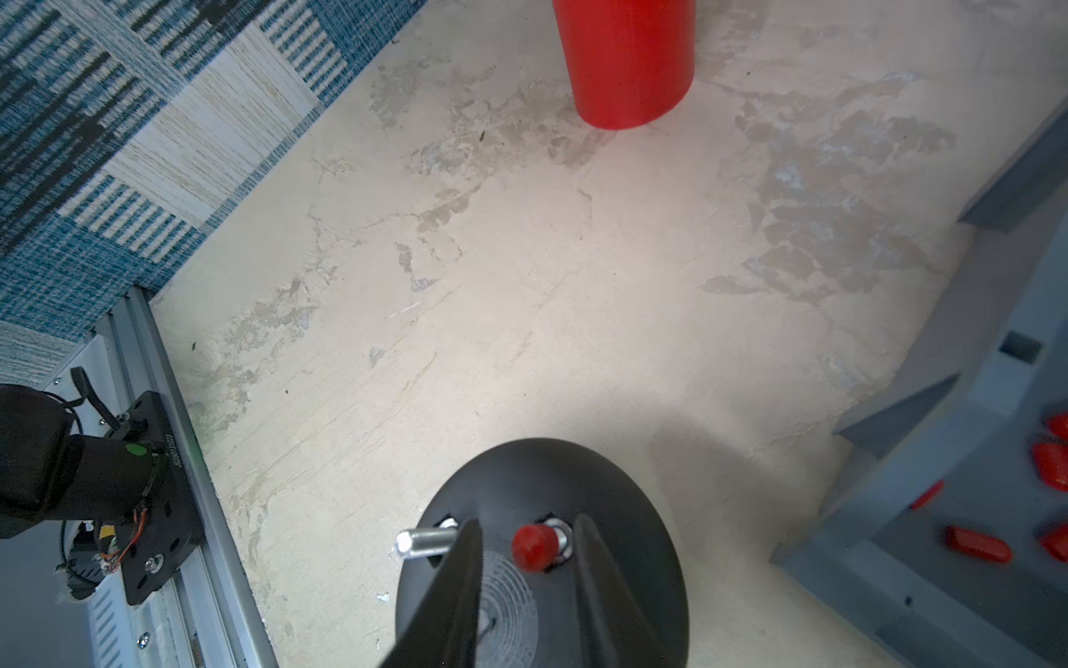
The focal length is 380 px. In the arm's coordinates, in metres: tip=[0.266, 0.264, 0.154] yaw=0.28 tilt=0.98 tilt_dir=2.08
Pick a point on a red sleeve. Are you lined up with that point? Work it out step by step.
Red sleeve: pixel (535, 545)
Spot straight below the gripper: (549, 544)
Offset right in the image ≈ -0.003 m
Offset up in the image ≈ 0.000 m
Image right, in the arm's axes = (cos(yaw), sin(yaw)) = (cos(0.28), sin(0.28)) = (0.961, 0.276)
Image up, in the arm's axes = (-sin(yaw), cos(yaw)) = (-0.276, 0.961)
Move = offset right · image right + offset up · image up = -0.003 · (0.961, 0.276) + 0.000 · (-0.276, 0.961) = (-0.003, -0.001) m
Goal = tip + move = (0.266, 0.264) + (-0.003, -0.001) = (0.263, 0.263) m
Distance to move = √((-0.003)² + (-0.001)²) = 0.003 m
Lined up (within 0.02 m)? 0.003 < 0.02, so yes
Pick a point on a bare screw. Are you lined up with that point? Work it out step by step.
Bare screw: pixel (419, 543)
Spot straight below the gripper: (549, 544)
Offset right in the image ≈ -0.041 m
Offset up in the image ≈ 0.000 m
Image right, in the arm's axes = (cos(yaw), sin(yaw)) = (cos(0.28), sin(0.28)) = (0.961, 0.276)
Image up, in the arm's axes = (-sin(yaw), cos(yaw)) = (-0.276, 0.961)
Move = offset right · image right + offset up · image up = -0.041 · (0.961, 0.276) + 0.000 · (-0.276, 0.961) = (-0.039, -0.011) m
Goal = tip + move = (0.266, 0.264) + (-0.039, -0.011) = (0.227, 0.253) m
Distance to move = √((-0.039)² + (-0.011)²) = 0.041 m
Lined up (within 0.02 m)? 0.041 ≥ 0.02, so no
